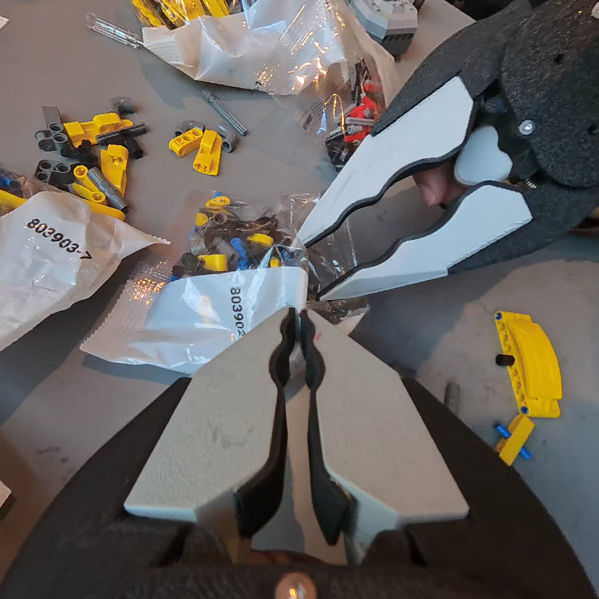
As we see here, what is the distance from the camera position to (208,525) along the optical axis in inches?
2.33

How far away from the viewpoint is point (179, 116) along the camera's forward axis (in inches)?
10.20

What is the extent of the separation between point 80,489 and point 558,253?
0.36m

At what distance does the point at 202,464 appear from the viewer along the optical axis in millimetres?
69

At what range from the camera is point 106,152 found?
0.724 feet

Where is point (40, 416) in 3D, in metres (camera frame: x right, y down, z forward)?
(-0.110, 0.051, 0.148)

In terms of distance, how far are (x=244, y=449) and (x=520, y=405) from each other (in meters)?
0.21

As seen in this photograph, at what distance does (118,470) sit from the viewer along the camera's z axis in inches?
2.66

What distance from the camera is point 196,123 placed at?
25.0 cm

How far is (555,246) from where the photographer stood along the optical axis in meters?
0.31

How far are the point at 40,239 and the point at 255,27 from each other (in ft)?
0.75

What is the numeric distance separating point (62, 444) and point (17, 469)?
0.02m

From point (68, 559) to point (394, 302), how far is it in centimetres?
20.7

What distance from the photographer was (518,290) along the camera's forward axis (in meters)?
0.27

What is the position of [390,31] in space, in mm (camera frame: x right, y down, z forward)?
(78, -224, 341)

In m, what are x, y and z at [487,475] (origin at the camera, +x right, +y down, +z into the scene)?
(0.037, 0.035, 0.066)

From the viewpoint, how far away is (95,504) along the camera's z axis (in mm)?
61
